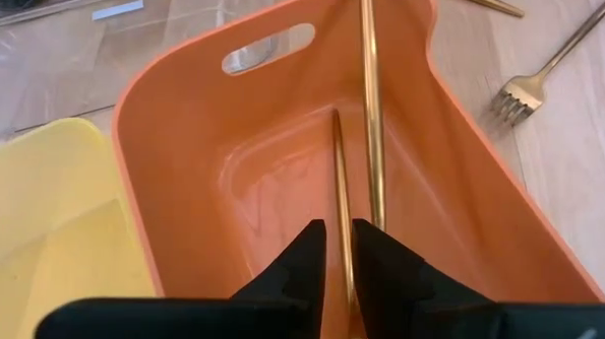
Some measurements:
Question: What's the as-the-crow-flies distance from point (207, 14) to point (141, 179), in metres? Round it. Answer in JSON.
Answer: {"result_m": 0.17}

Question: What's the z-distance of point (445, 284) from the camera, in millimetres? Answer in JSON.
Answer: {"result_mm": 63}

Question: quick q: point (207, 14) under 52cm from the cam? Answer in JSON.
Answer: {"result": true}

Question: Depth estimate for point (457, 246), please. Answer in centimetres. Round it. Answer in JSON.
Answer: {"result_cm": 18}

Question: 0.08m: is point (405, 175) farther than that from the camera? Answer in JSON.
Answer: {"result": true}

